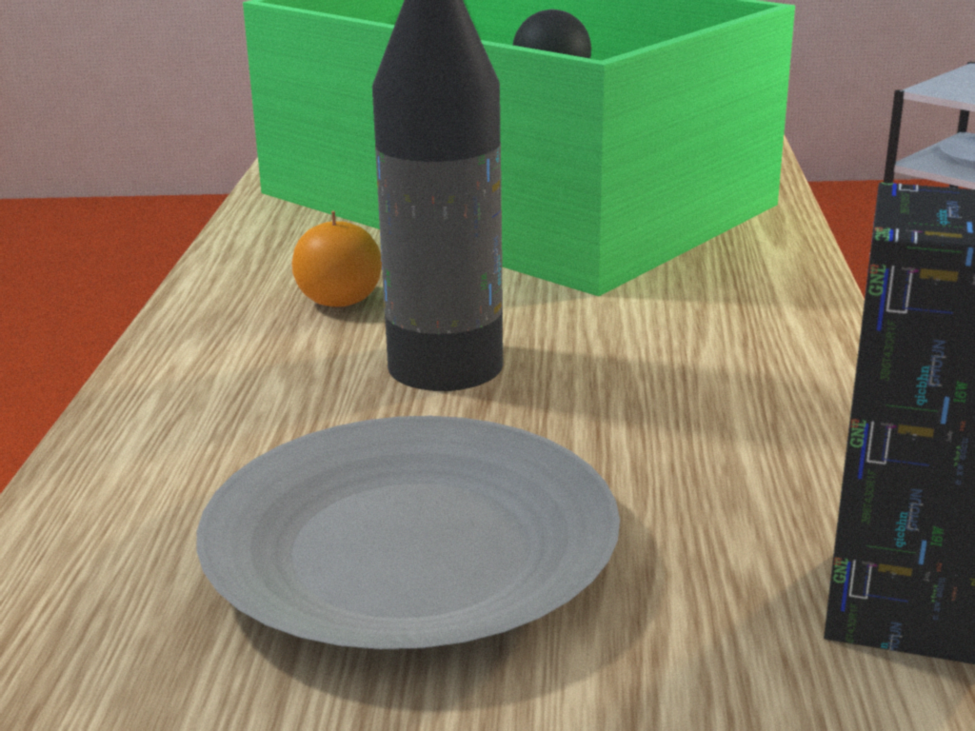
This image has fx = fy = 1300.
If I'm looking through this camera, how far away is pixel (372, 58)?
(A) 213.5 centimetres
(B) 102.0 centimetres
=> B
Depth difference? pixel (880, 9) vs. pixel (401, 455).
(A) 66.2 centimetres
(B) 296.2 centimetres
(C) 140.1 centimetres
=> B
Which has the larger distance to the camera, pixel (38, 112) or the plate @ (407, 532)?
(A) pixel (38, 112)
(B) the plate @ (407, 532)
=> A
